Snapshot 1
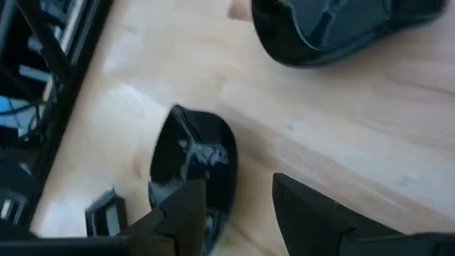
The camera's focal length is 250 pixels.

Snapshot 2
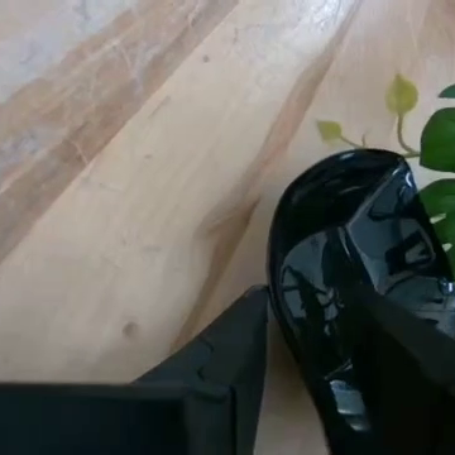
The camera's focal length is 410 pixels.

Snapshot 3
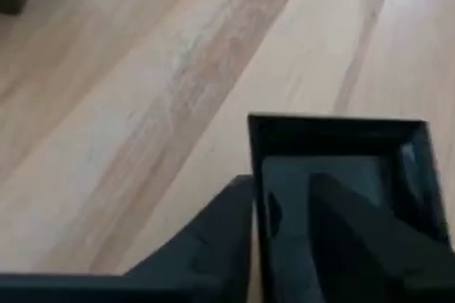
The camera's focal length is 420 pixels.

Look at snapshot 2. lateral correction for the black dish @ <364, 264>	right
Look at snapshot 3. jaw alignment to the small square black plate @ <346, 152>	right 2.2 cm, up 0.2 cm
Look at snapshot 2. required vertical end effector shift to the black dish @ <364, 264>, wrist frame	up 0.7 cm
